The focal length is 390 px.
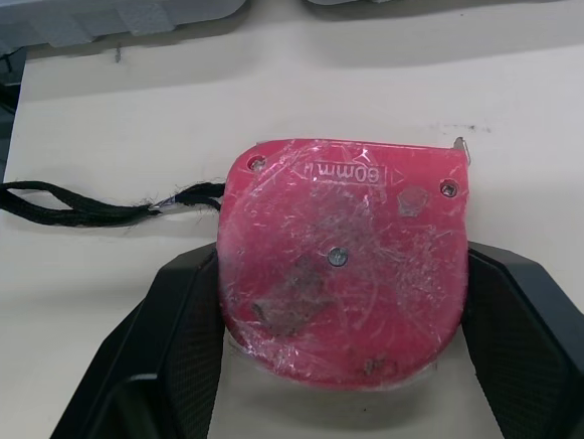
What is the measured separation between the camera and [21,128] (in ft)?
0.40

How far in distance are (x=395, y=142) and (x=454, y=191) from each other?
2.9cm

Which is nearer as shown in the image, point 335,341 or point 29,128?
point 335,341

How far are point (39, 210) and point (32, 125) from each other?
0.102 ft

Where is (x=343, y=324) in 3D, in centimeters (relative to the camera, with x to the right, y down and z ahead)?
(1.1, 2.2, 8.2)

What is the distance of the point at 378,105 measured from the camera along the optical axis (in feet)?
0.38

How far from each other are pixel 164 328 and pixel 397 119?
0.277ft

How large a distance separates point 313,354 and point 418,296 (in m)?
0.03

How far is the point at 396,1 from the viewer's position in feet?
0.41

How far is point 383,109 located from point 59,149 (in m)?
0.10

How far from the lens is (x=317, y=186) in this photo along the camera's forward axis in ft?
0.29

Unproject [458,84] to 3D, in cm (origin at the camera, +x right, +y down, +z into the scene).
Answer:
(5.0, -4.0, 11.5)

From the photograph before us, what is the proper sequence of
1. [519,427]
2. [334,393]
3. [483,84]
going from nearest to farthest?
1. [519,427]
2. [334,393]
3. [483,84]

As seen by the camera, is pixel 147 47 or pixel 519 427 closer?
pixel 519 427

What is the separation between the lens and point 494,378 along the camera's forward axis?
3.06 inches

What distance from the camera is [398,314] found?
0.267 feet

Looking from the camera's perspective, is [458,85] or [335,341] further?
[458,85]

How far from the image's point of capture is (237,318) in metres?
0.08

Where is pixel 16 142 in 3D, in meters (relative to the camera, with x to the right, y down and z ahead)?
(-0.083, -0.023, 0.119)

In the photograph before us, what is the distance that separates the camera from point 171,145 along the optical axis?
115mm

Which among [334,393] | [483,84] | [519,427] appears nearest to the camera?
[519,427]

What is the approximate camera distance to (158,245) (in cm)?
10.6

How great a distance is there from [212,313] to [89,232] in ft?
0.16
